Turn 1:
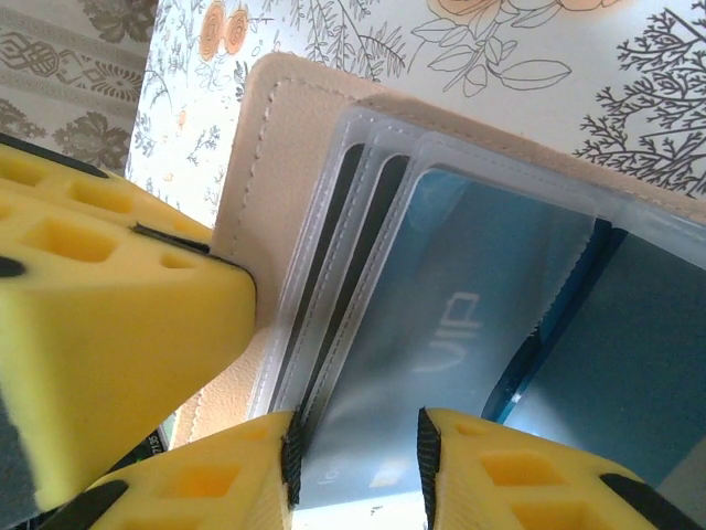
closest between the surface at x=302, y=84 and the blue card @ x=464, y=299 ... the surface at x=302, y=84
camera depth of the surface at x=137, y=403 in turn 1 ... 6.2 cm
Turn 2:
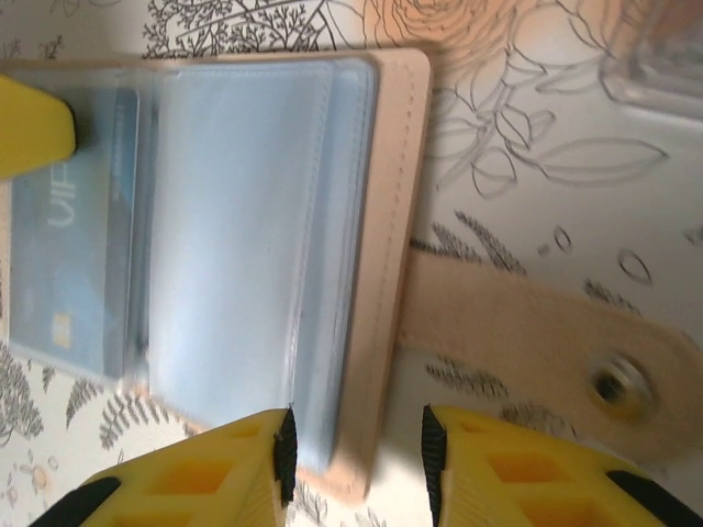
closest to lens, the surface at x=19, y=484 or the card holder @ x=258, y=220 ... the card holder @ x=258, y=220
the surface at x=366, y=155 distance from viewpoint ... 9.9 cm
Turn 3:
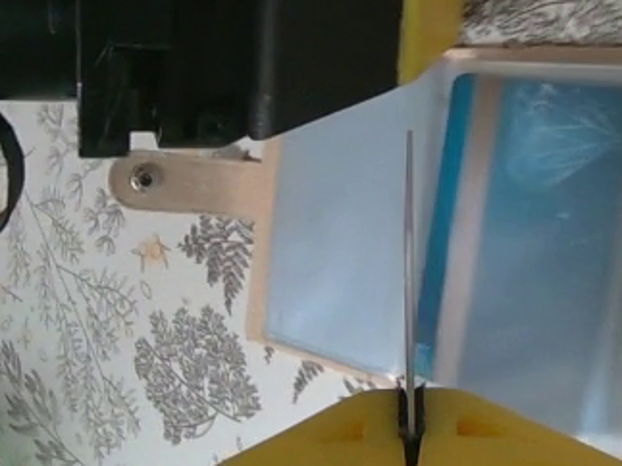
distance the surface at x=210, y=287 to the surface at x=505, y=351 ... 13.0 cm
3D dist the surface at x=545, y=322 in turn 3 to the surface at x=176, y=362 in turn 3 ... 16.6 cm
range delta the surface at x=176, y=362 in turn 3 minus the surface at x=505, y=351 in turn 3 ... 10.8 cm
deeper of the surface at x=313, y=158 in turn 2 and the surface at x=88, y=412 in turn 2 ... the surface at x=88, y=412 in turn 2
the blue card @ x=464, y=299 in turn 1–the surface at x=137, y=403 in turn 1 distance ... 6.1 cm
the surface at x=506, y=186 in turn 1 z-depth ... 7.6 cm
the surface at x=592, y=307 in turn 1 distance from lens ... 9.6 cm
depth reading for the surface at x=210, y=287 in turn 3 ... 30.0 cm
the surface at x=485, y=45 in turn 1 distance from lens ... 13.1 cm
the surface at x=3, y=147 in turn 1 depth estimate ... 7.4 cm
